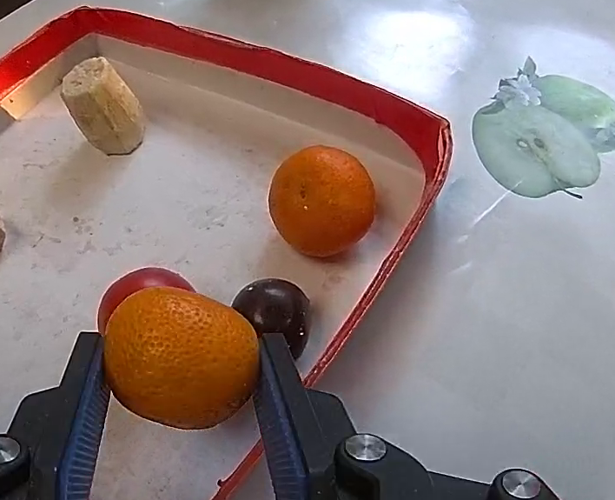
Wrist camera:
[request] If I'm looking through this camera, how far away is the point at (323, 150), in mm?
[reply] 172 millimeters
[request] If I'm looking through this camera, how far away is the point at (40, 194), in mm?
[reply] 205 millimeters
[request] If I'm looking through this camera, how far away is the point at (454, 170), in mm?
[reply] 209 millimeters
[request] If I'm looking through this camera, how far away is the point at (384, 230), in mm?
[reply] 190 millimeters
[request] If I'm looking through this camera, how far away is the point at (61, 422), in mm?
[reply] 83 millimeters
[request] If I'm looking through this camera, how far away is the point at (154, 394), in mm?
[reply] 103 millimeters
